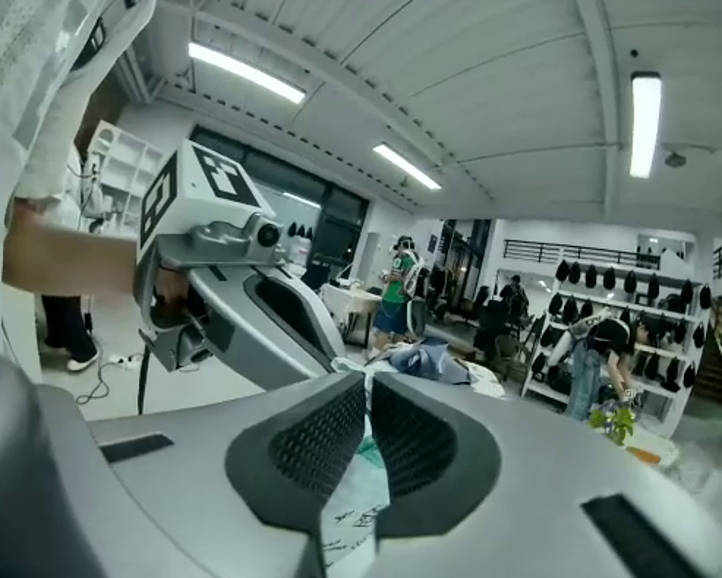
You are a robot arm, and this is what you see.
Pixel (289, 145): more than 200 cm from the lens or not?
yes

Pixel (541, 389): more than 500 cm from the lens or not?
no

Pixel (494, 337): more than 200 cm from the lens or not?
yes

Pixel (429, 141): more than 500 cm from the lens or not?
no

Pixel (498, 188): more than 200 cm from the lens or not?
yes

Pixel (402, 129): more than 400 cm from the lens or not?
no

